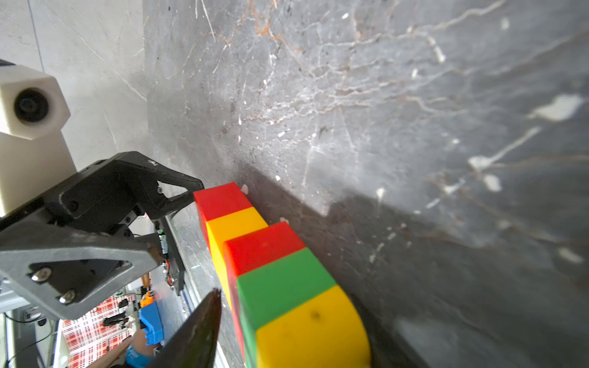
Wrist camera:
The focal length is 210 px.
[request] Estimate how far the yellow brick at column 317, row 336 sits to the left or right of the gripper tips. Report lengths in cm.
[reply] Right: 1.0 centimeters.
